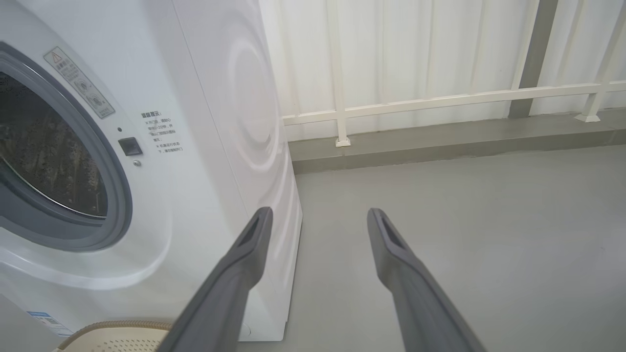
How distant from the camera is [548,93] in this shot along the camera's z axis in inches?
39.38

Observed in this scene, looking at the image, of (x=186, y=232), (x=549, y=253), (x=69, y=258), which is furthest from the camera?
(x=549, y=253)

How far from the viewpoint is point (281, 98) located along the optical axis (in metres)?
1.170

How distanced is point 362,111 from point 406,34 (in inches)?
13.73

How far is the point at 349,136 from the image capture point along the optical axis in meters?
1.305

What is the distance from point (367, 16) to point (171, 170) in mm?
1054

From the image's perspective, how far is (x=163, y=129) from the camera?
0.842 ft

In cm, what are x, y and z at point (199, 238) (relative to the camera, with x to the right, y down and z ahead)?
(-16.0, 6.3, 34.2)

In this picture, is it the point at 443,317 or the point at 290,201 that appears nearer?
the point at 443,317

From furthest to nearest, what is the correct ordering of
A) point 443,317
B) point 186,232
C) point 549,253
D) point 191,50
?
point 549,253 → point 186,232 → point 191,50 → point 443,317

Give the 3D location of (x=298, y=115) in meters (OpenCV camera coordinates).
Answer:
(-0.064, -0.399, 1.203)

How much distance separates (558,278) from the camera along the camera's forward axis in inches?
21.03

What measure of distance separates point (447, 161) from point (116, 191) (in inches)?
45.40

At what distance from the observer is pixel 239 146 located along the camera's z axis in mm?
373

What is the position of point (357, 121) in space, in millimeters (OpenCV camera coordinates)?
(243, -390, 1273)

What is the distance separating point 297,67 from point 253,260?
118.7 centimetres

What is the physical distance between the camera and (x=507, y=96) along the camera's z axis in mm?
1024

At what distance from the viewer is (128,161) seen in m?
0.303

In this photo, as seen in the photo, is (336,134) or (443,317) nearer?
(443,317)

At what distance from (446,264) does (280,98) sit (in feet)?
3.252

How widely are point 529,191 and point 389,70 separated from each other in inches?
28.67

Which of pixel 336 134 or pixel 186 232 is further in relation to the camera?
pixel 336 134

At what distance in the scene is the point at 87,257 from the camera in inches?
16.36
